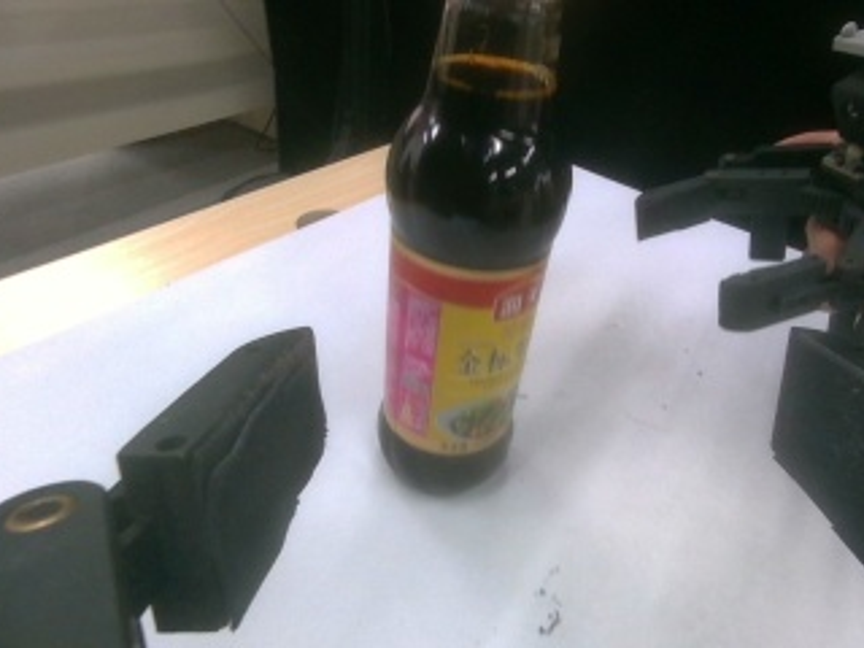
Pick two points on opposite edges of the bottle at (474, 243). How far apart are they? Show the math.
Physical span ~ 5.6 cm
Opposite edges: (393, 242), (552, 245)
Span in the image = sqrt((552 - 393)**2 + (245 - 242)**2) = 159 px
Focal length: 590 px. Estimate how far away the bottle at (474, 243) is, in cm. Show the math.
Depth = focal length * physical span / span in the image = 590 * 5.6 / 159 = 20.8 cm
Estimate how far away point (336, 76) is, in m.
1.471
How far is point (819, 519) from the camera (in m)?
0.303
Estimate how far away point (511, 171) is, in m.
0.185
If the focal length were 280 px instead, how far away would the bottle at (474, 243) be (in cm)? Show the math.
Depth = focal length * physical span / span in the image = 280 * 5.6 / 159 = 9.9 cm
